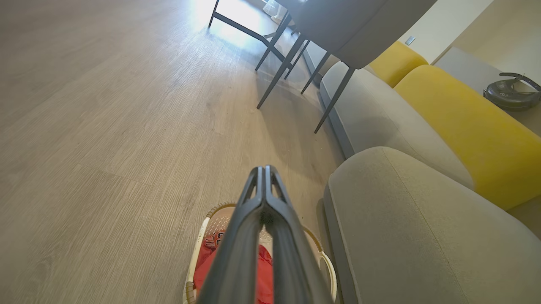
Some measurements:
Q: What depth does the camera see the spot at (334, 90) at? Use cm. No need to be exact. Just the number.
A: 145
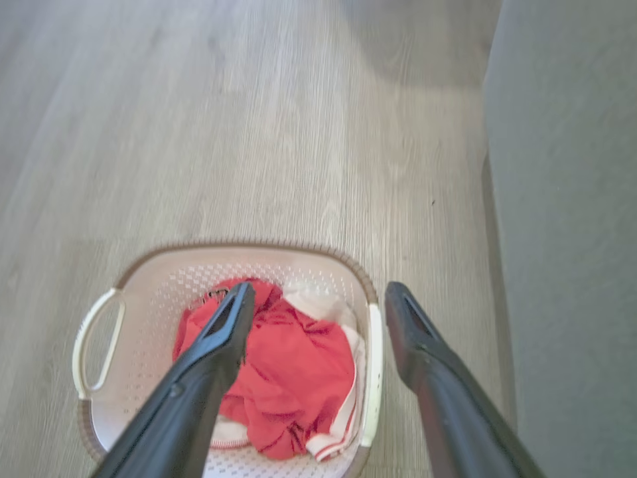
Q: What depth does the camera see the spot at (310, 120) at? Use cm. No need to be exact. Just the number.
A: 59
